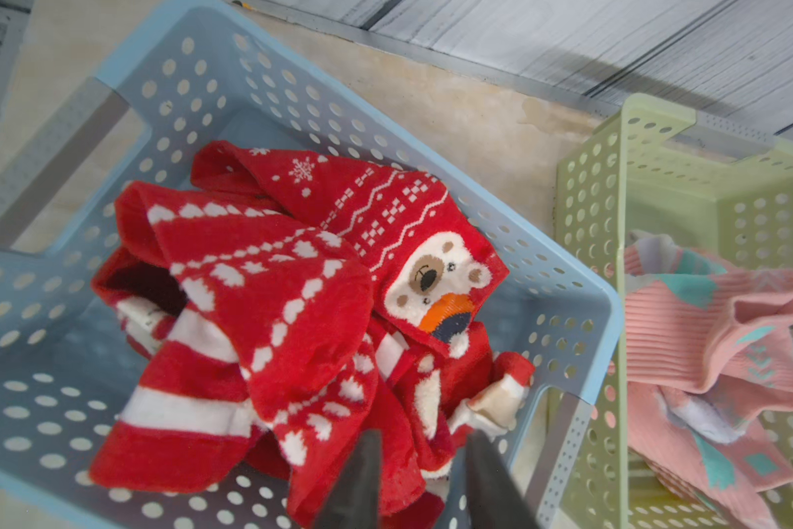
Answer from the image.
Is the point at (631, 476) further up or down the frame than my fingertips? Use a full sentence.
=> In the frame, the point at (631, 476) appears further down.
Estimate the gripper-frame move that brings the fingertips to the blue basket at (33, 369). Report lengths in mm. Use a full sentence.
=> It's 204 mm to the left, 46 mm down and 70 mm forward in the gripper's frame.
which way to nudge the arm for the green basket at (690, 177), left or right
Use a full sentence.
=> With the gripper as reference, the green basket at (690, 177) sits to the right.
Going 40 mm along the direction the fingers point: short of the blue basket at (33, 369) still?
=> yes
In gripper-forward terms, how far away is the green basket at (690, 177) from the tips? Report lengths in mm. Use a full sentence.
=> The along-axis distance from the fingertips to the green basket at (690, 177) works out to 236 mm.
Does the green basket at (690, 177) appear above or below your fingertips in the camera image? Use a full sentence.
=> The green basket at (690, 177) appears above the fingertips in the camera image.
